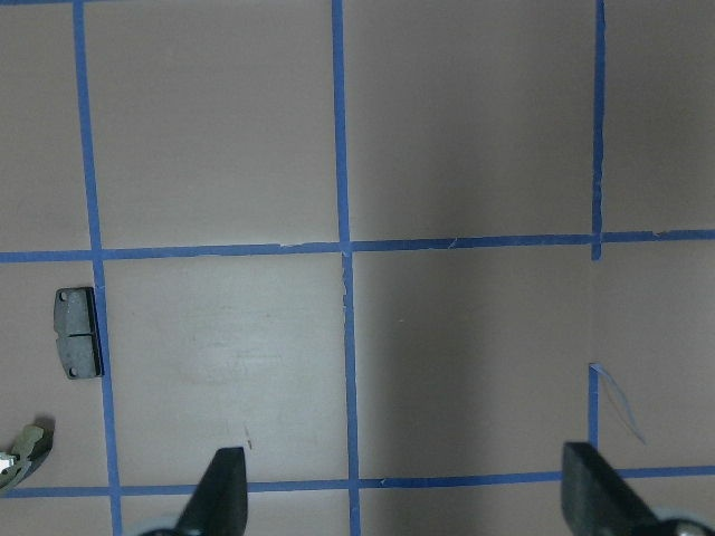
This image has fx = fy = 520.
What is the distance between the camera and the spot at (457, 380)?
About 511 mm.
Roughly how far is the spot at (337, 94) from the spot at (457, 380) in the actual scene?
About 298 mm.
How far does the spot at (365, 207) lie from the point of view of this shot?
About 494 mm.
how far apart the spot at (131, 188) and the spot at (365, 207)
About 223 mm.
Say whether the spot at (375, 288) is located less than 700 mm from the camera that shot this. Reply YES or NO.
YES.
